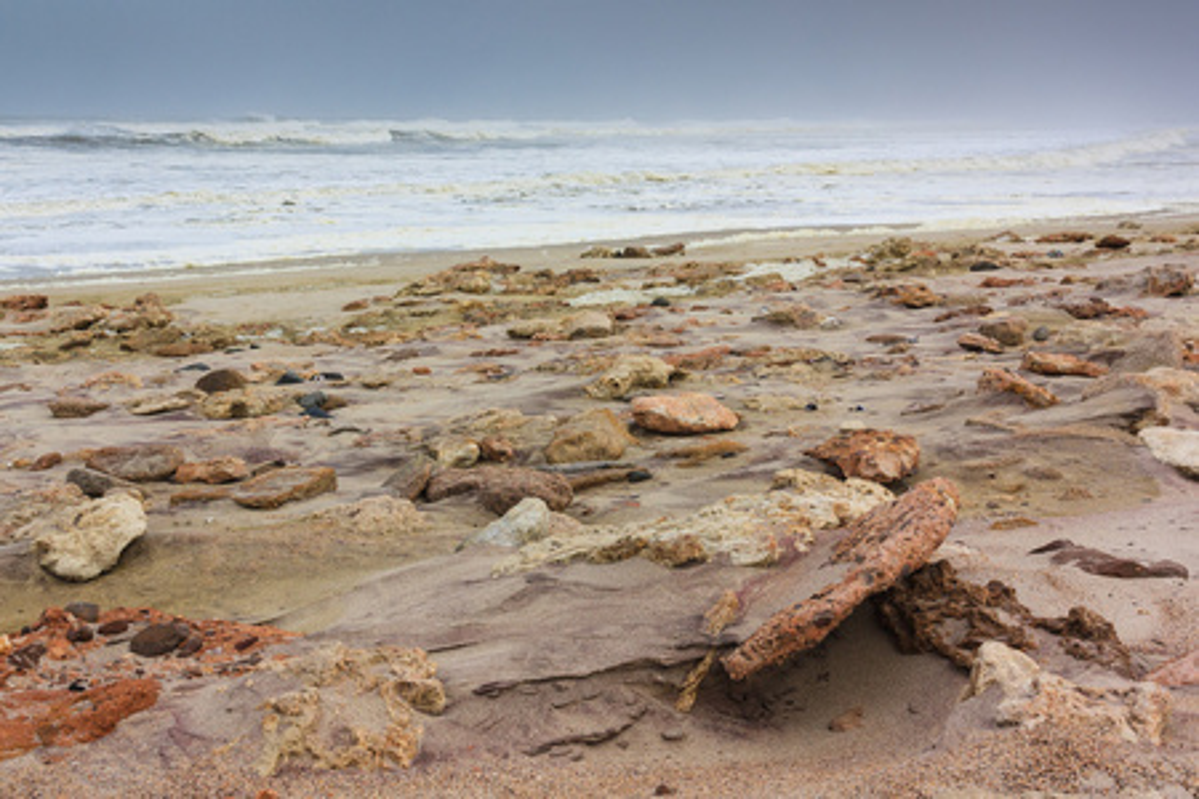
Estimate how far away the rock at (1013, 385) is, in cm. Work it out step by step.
Endpoints: (980, 375), (1059, 400)
True size ≈ 38.1 cm
Apparent size = √((1059 - 980)² + (400 - 375)²) = 83 px
Focal length ≈ 1010 px
Distance = focal length × true size / apparent size = 1010 × 38.1 / 83 = 463.6 cm
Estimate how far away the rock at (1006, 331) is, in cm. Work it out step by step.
Endpoints: (977, 331), (1028, 331)
True size ≈ 32.0 cm
Apparent size = 1028 - 977 = 51 px
Distance = focal length × true size / apparent size = 1010 × 32.0 / 51 = 633.7 cm
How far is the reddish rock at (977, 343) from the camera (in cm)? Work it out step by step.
Endpoints: (956, 340), (1004, 348)
True size ≈ 29.6 cm
Apparent size = √((1004 - 956)² + (348 - 340)²) = 49 px
Distance = focal length × true size / apparent size = 1010 × 29.6 / 49 = 610.1 cm
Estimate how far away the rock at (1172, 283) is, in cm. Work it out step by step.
Endpoints: (1143, 277), (1195, 283)
True size ≈ 39.2 cm
Apparent size = √((1195 - 1143)² + (283 - 277)²) = 52 px
Distance = focal length × true size / apparent size = 1010 × 39.2 / 52 = 761.4 cm
